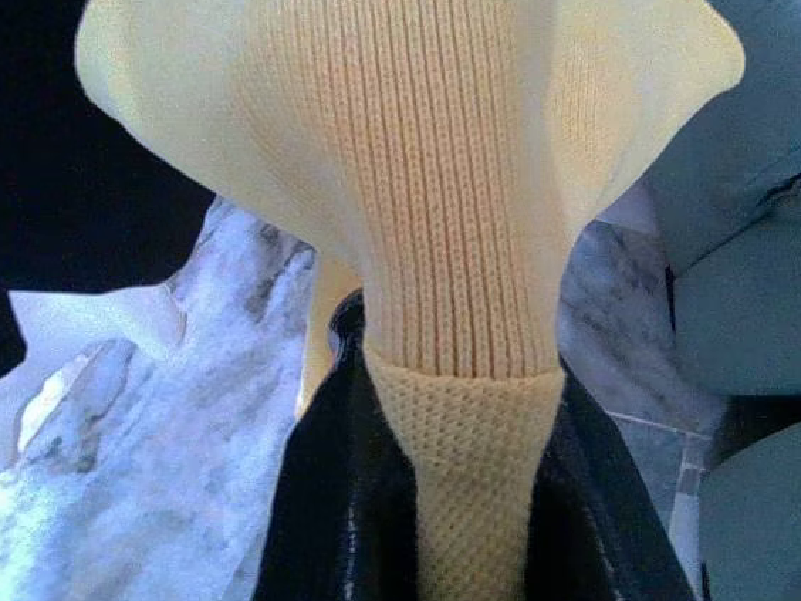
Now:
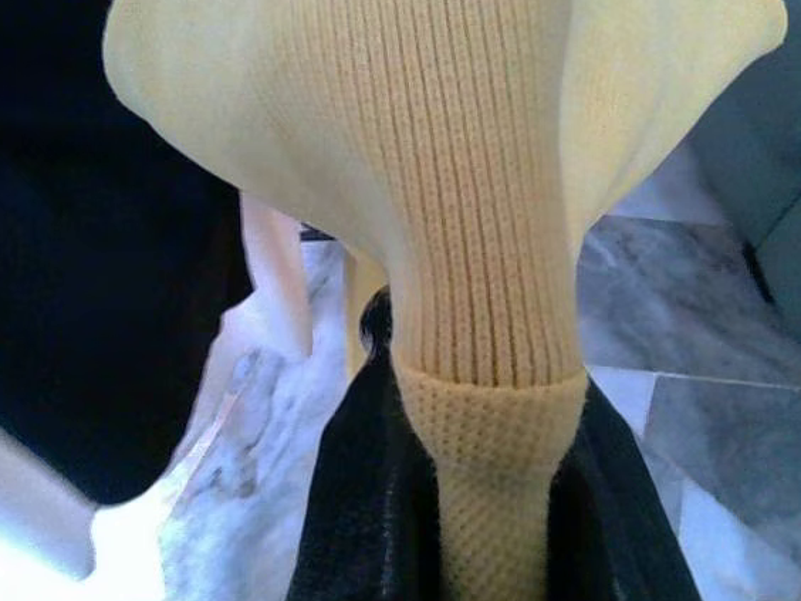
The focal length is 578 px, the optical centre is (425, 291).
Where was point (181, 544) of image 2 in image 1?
[5, 515]
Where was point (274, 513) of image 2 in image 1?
[111, 493]
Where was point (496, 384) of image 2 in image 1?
moved
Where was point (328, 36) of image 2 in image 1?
moved
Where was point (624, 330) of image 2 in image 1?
hidden
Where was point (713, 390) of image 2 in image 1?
hidden
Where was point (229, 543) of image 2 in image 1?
[58, 520]
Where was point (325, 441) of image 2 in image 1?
on the gripper
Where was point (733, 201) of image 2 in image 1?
[665, 219]
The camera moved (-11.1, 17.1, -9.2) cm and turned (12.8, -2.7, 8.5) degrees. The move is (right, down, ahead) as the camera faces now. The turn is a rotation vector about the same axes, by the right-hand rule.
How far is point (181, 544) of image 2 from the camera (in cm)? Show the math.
In image 1: (5, 515)
Lens distortion: small
Corrected for the turn = (5, 515) rotated by (-12.8, 2.7, -8.5) degrees = (43, 737)
Disparity in y = 737 - 544 = 193 px
Pixels from centre = 737 - 291 = 446 px
Depth = (focal length * move down - pixels from centre * move ahead) / disparity = (578 * 17.1 - 446 * (-9.2)) / 193 = (9883.8 - (-4103.2)) / 193 = 13987 / 193 = 72.5 cm
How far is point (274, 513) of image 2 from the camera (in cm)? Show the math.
In image 1: (111, 493)
Lens distortion: small
Corrected for the turn = (111, 493) rotated by (-12.8, 2.7, -8.5) degrees = (156, 694)
Disparity in y = 694 - 513 = 181 px
Pixels from centre = 694 - 291 = 403 px
Depth = (focal length * move down - pixels from centre * move ahead) / disparity = (578 * 17.1 - 403 * (-9.2)) / 181 = (9883.8 - (-3707.6)) / 181 = 13591.4 / 181 = 75.1 cm
